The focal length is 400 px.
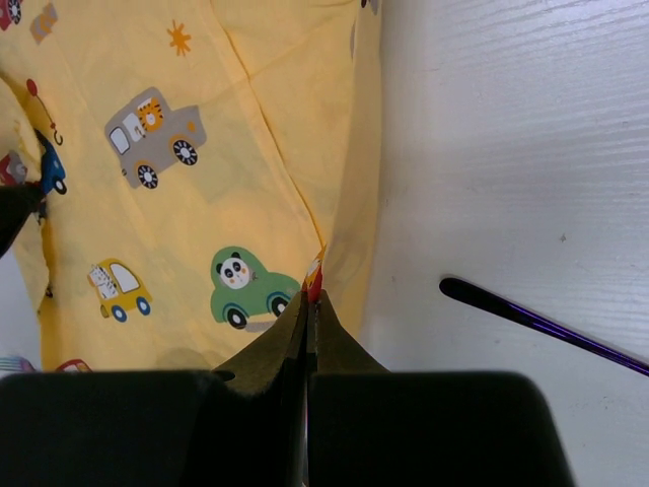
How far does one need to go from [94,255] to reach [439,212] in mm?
297

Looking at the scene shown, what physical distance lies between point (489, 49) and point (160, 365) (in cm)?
33.5

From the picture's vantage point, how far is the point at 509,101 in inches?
6.74

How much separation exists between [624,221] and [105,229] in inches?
13.53

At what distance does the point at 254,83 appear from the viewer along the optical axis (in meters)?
0.217

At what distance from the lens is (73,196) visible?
0.331 meters

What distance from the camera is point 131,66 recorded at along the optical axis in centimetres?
25.6

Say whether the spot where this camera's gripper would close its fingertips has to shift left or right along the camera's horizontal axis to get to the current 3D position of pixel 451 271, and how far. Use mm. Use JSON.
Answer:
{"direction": "right", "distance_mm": 71}

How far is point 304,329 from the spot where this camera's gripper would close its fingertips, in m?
0.045

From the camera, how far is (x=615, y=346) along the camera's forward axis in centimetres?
18.4

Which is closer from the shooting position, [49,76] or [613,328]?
[613,328]

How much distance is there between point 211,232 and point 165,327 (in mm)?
109

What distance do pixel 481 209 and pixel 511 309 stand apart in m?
0.054

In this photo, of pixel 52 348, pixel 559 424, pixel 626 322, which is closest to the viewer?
pixel 626 322

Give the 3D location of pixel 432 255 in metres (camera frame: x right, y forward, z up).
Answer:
(0.056, 0.211, -0.005)

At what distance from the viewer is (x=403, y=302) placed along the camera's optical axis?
22.9 cm

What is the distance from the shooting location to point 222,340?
0.294m

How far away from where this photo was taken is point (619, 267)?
0.172m

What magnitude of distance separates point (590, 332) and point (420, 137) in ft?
0.402

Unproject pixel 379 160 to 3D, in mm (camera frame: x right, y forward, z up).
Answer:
(27, 206, 44)

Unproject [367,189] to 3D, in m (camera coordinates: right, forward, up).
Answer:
(0.020, 0.198, 0.028)

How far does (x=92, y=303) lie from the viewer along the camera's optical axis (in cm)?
37.4

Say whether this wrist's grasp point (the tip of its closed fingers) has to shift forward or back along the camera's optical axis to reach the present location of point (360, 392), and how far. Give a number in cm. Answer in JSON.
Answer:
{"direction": "back", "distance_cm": 11.7}

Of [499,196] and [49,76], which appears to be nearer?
[499,196]

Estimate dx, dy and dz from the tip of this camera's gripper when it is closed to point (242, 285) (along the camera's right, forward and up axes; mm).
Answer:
(-51, 119, -7)

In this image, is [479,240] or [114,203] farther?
[114,203]

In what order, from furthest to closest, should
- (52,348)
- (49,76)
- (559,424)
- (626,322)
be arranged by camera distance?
(52,348)
(49,76)
(559,424)
(626,322)
